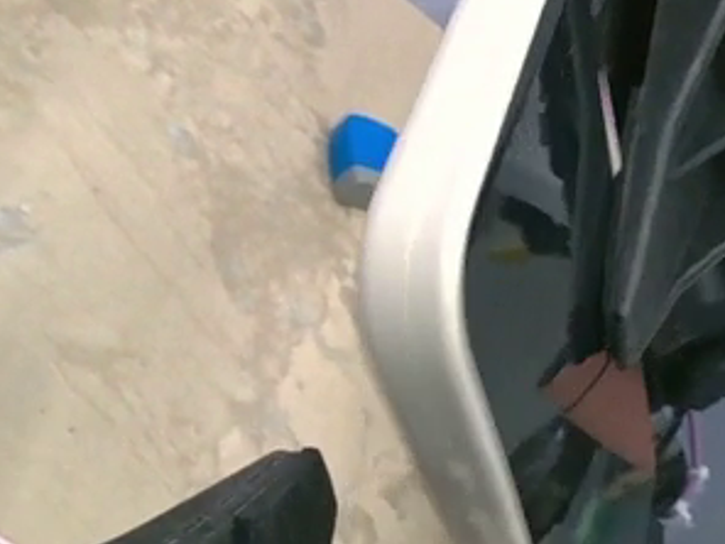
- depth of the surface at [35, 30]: 52.0 centimeters
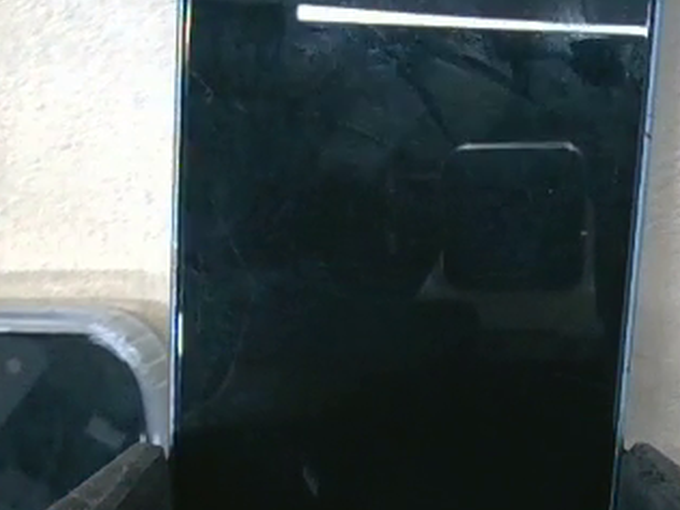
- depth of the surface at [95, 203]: 18.0 centimeters
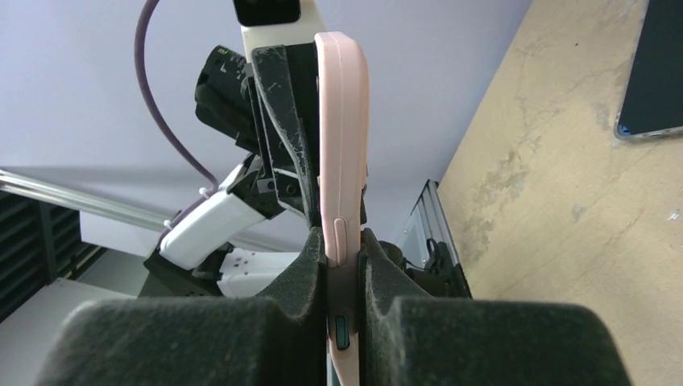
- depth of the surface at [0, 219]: 222.7 centimeters
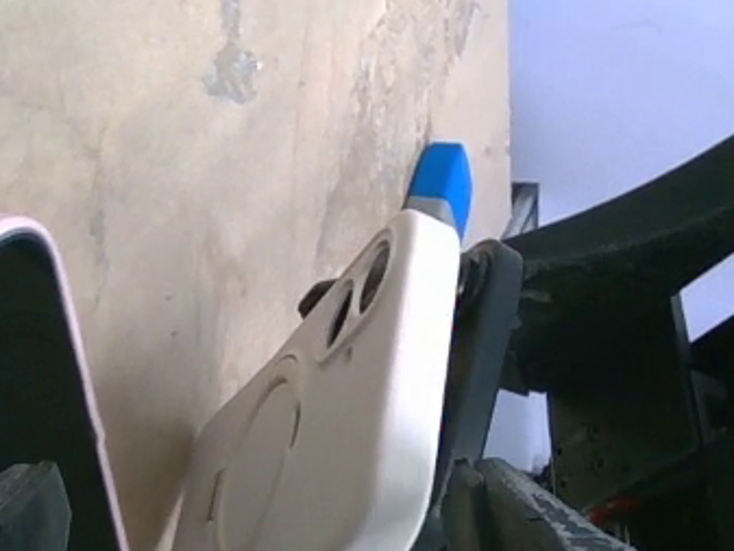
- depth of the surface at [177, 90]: 27.1 centimeters
